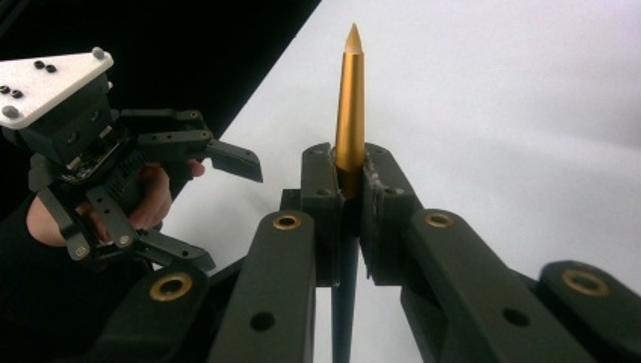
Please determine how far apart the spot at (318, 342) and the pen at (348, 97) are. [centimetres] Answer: It comes to 16.6 cm.
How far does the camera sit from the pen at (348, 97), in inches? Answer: Close to 4.0 in.
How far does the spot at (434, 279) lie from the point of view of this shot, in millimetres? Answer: About 64 mm.
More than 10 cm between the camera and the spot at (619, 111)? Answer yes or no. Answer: yes
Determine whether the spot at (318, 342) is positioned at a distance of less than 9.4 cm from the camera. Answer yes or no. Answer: no
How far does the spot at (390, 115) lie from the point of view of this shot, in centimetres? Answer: Looks like 27.0 cm.
